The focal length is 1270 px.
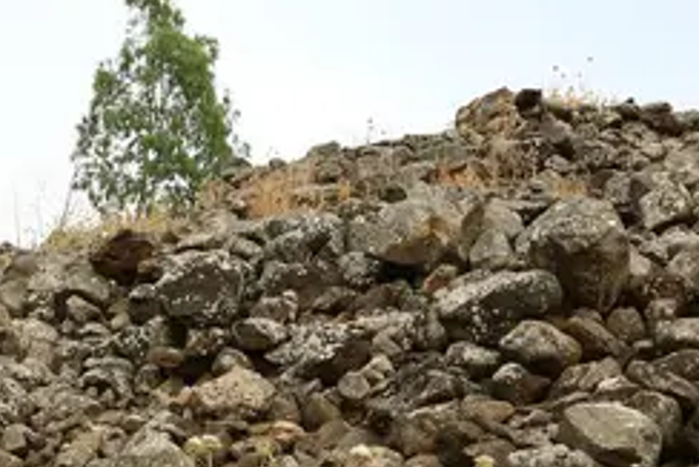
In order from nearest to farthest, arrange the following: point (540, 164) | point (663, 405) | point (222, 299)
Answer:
point (663, 405) < point (222, 299) < point (540, 164)

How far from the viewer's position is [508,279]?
5944mm

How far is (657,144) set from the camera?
29.1 feet

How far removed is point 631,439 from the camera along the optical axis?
4582 millimetres

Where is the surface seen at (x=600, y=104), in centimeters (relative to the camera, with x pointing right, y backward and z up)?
(185, -989, 94)

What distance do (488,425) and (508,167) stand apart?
3.96 metres

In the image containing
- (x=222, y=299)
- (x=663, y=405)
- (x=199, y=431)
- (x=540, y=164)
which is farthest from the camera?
(x=540, y=164)

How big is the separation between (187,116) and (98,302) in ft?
36.0

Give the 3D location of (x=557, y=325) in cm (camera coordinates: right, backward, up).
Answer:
(91, -572, -41)

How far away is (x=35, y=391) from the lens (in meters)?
6.57

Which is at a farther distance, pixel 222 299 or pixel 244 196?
pixel 244 196

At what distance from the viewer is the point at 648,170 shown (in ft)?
25.7

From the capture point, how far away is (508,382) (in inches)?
211

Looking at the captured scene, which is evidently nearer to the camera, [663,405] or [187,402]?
[663,405]

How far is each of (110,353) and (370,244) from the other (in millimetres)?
1569

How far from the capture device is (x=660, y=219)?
22.1 ft

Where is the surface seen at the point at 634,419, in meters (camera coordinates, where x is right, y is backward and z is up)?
(1.03, -4.70, -0.68)

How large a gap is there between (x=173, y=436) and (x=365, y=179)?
147 inches

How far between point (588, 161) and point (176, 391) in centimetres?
344

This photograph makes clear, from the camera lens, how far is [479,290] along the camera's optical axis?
19.6 feet

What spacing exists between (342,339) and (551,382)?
116cm

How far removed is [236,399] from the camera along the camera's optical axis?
588cm

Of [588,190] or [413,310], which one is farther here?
[588,190]
